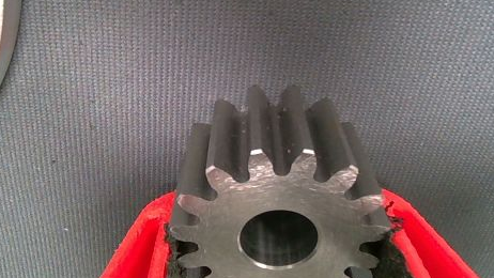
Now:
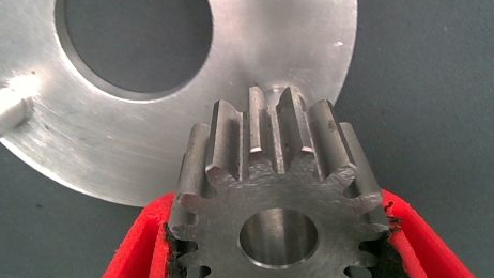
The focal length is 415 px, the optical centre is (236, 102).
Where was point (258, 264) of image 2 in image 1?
moved
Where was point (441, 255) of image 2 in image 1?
on the gripper
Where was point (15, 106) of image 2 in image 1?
out of view
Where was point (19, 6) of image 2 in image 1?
out of view
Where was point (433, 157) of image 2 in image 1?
[247, 14]
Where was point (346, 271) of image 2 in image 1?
on the gripper
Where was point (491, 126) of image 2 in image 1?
out of view
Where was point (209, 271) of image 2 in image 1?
on the gripper
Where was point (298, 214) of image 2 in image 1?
on the gripper
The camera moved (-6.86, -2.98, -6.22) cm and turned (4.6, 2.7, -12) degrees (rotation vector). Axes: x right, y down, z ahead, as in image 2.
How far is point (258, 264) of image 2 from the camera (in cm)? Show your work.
In image 1: it moved, so can't triangulate
Depth by eye ~ 8.2 cm
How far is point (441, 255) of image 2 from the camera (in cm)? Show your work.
In image 1: it moves with the camera, so can't triangulate
Depth by eye ~ 7.1 cm
